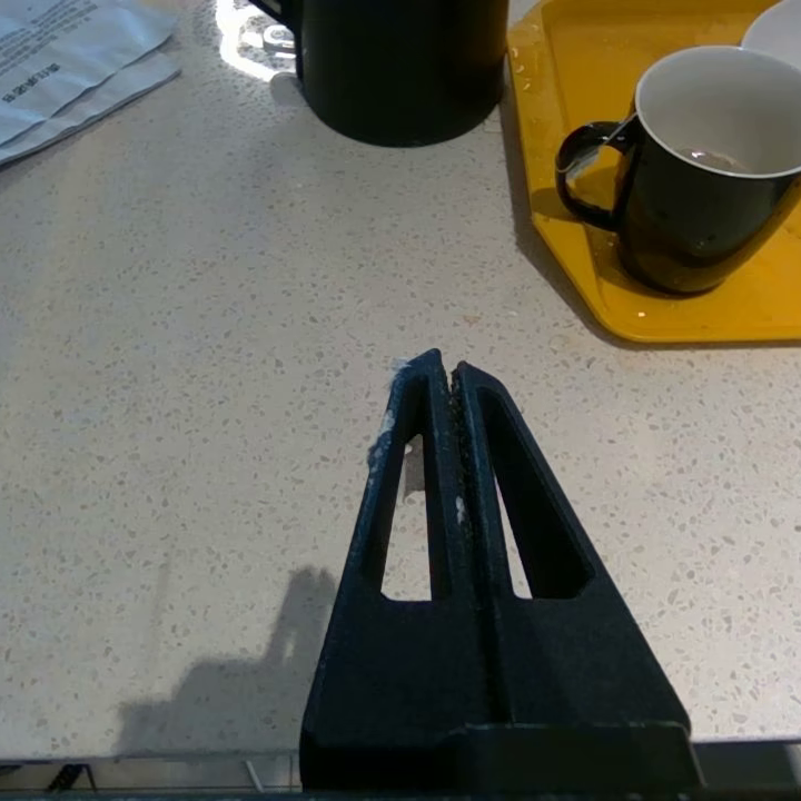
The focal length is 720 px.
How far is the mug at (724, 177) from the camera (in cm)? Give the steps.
Real span ≈ 9.3 cm
Opposite edges: (637, 83), (773, 230)
Span in pixels = √((773 − 637)² + (230 − 83)²) = 200 px
Distance = focal length × real span / span in pixels = 720 × 9.3 / 200 = 33.5 cm
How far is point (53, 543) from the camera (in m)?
0.33
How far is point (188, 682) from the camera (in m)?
0.30
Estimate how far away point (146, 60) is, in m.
0.50
